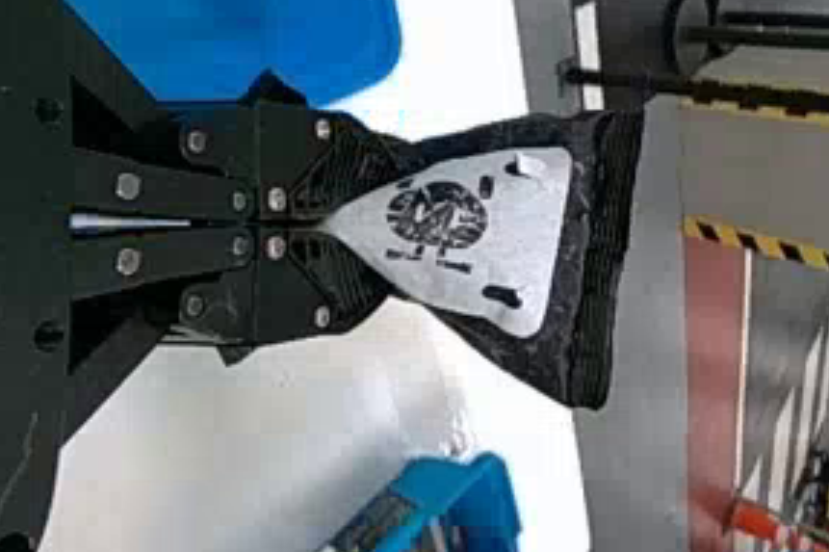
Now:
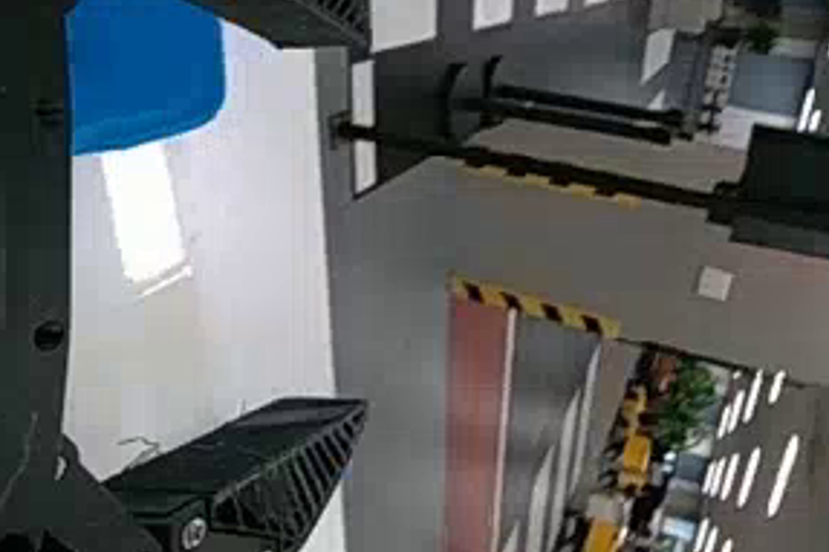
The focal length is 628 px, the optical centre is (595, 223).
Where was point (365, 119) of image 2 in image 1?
[591, 63]
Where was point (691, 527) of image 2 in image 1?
out of view
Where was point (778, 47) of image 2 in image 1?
out of view
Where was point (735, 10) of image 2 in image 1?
out of view
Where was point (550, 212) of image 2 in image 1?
[789, 145]
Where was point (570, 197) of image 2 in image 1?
[811, 128]
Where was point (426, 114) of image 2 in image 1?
[651, 51]
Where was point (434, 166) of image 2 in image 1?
[661, 105]
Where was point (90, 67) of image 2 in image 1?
[283, 32]
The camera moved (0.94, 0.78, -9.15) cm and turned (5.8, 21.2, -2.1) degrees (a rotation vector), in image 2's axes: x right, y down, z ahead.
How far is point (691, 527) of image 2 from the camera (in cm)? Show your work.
In image 1: out of view, so can't triangulate
Depth by eye ≈ 974.5 cm
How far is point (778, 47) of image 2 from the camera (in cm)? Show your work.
In image 1: out of view, so can't triangulate
Depth by eye ≈ 1176.2 cm
